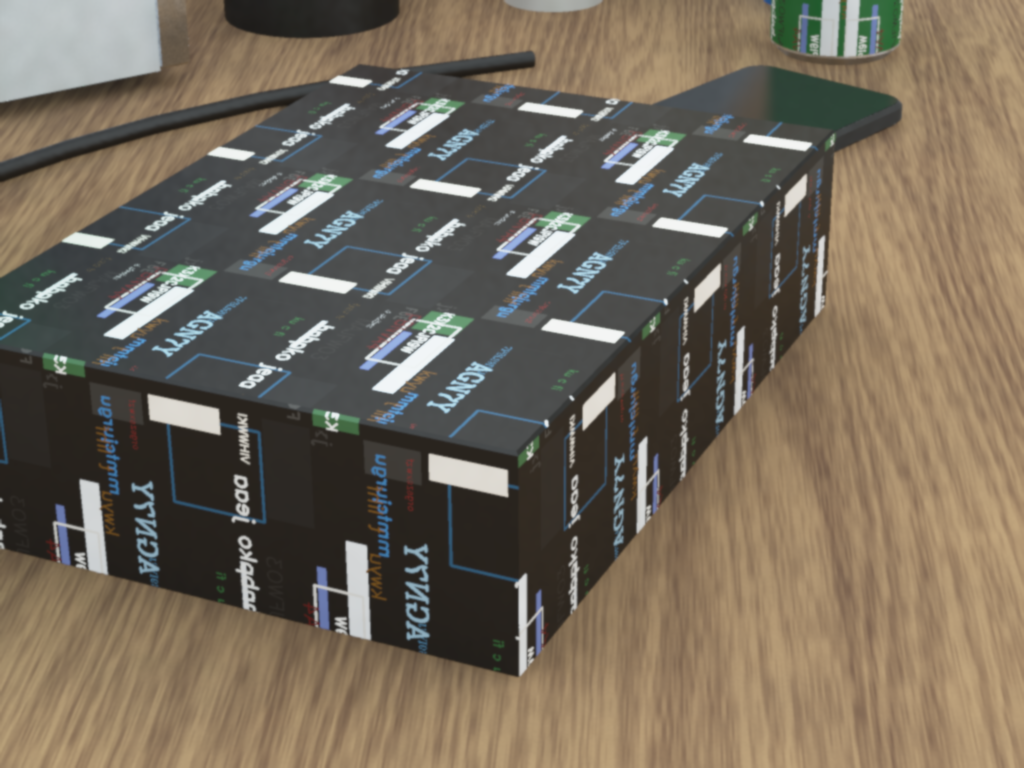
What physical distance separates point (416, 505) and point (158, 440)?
6.7 centimetres

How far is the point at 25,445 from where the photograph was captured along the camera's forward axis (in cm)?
53.7

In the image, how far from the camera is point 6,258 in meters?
0.72

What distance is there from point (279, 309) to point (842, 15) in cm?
41.1

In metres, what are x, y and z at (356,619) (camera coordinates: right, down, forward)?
(-0.036, 0.054, 0.515)

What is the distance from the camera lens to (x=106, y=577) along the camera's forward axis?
0.54 m

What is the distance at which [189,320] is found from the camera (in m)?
0.54

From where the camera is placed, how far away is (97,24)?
33.64 inches

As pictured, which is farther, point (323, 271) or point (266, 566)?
point (323, 271)

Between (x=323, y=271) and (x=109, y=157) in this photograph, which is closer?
(x=323, y=271)

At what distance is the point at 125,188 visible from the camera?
781 millimetres

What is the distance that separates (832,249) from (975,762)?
0.929 ft

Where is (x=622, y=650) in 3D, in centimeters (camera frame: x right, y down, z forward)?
(2.5, 6.1, 51.3)

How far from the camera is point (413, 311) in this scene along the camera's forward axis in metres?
0.54

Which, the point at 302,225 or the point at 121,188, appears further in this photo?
the point at 121,188

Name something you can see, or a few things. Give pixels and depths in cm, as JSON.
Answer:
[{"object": "box", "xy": [407, 353], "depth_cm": 52.2}]

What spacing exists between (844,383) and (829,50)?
0.957 ft

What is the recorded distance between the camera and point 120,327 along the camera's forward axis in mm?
536
